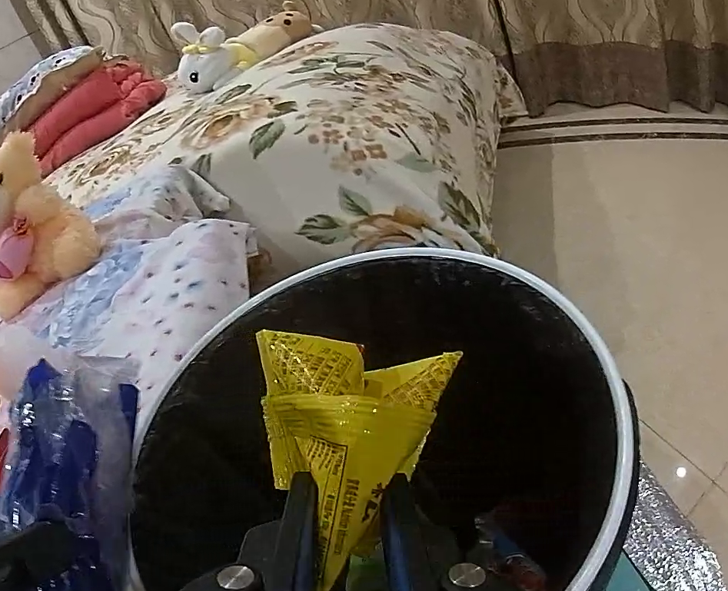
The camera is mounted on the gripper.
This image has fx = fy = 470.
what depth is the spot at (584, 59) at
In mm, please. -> 1377 mm from the camera.
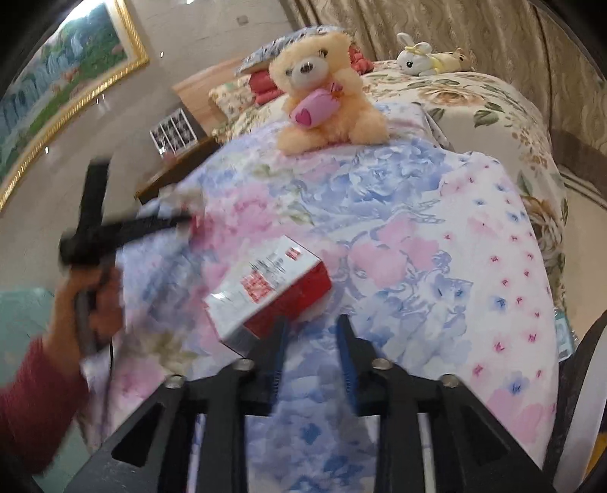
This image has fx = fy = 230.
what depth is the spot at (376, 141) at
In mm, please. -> 292 mm from the camera.
